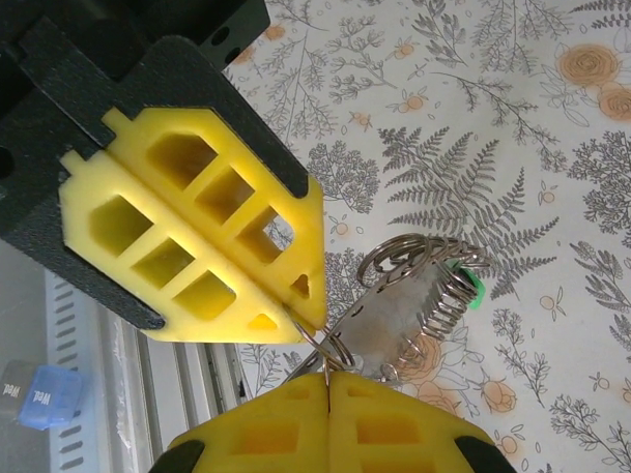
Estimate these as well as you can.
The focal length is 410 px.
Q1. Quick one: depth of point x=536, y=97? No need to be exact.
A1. 30 cm

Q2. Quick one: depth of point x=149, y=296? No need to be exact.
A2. 9 cm

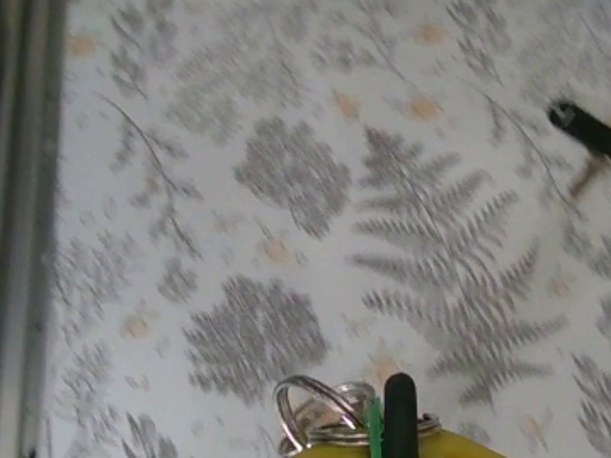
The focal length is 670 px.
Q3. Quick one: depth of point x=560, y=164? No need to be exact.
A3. 36 cm

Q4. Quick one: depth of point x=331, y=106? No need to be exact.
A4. 37 cm

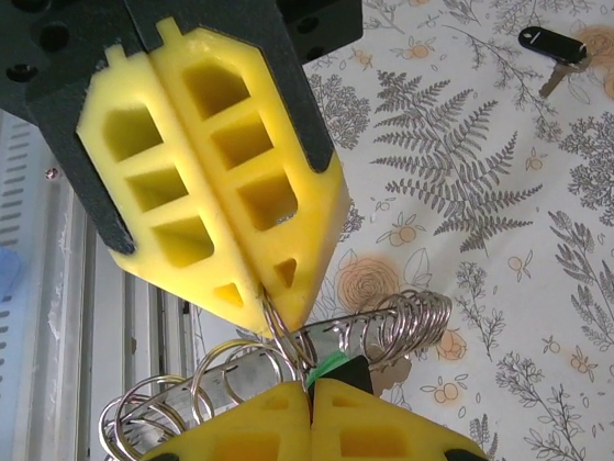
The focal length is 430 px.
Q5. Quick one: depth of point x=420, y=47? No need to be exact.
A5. 34 cm

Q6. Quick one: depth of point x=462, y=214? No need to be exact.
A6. 28 cm

